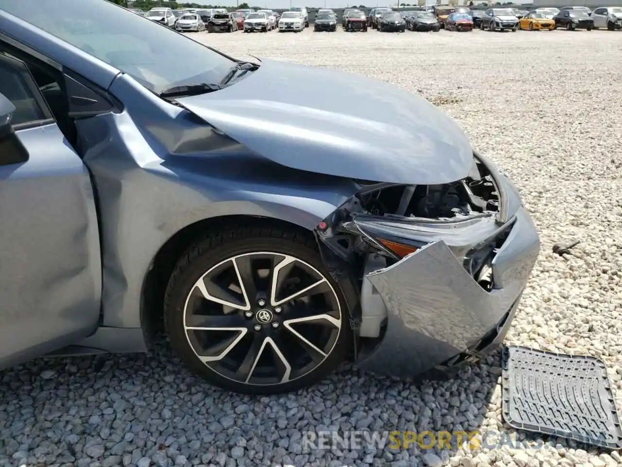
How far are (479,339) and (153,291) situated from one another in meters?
1.41

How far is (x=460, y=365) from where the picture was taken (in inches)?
89.0

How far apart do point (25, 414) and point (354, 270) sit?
154 cm

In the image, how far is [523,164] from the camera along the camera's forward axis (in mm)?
5496

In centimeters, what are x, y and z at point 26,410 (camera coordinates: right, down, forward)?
(-124, 77, 224)

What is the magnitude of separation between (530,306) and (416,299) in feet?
4.43

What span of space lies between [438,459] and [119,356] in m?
1.57

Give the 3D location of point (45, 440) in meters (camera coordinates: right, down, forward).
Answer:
(-1.08, 0.84, 2.09)

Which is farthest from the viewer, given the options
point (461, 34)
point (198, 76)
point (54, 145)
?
point (461, 34)

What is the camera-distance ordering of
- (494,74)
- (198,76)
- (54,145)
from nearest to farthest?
(54,145) < (198,76) < (494,74)

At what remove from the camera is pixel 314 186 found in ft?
6.51

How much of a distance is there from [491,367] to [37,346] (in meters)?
2.05

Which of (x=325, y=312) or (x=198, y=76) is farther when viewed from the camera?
(x=198, y=76)

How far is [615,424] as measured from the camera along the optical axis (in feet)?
7.11

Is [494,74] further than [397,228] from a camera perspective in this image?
Yes

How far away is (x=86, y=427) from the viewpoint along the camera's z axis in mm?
2158

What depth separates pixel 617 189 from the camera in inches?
187

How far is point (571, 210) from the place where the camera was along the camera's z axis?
14.2 ft

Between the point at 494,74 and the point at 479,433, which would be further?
the point at 494,74

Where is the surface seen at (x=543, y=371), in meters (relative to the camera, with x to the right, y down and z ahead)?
(1.12, 0.66, 2.48)

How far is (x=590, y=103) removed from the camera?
8781mm

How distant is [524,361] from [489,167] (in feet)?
3.33

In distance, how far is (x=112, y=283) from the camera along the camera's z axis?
2.05 metres
